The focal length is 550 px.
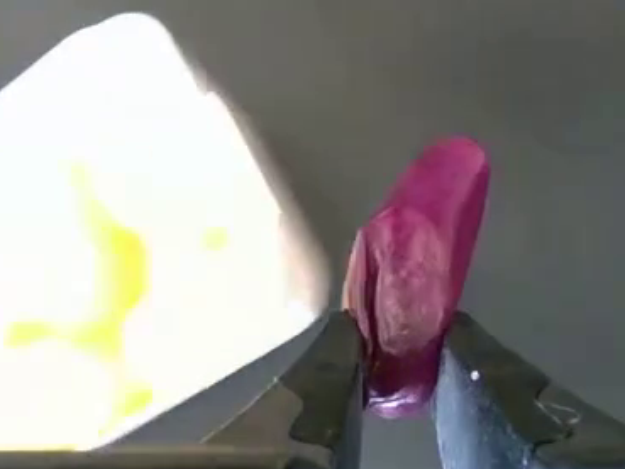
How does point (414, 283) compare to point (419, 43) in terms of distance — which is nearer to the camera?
point (414, 283)

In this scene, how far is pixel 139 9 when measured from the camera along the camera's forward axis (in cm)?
30.1

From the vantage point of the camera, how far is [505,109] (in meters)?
0.231

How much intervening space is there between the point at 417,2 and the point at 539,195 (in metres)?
0.105

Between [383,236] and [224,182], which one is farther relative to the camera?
[224,182]

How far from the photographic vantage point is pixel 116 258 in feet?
0.774

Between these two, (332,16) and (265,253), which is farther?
(332,16)

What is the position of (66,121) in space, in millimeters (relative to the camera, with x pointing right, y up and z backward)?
(-108, 50, -248)

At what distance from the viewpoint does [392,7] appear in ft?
0.831

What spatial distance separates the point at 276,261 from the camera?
0.711 feet

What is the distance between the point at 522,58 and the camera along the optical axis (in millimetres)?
231

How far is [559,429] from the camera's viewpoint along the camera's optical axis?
0.060 metres

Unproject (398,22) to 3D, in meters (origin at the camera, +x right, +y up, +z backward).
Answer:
(0.040, 0.098, -0.251)

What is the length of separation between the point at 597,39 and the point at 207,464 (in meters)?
0.245

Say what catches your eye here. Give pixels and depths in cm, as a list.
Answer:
- vegetable (419,268): 9.3 cm

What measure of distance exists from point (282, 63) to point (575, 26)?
0.436ft

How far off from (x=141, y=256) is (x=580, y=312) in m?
0.180

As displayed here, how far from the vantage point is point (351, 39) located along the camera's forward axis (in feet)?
0.846
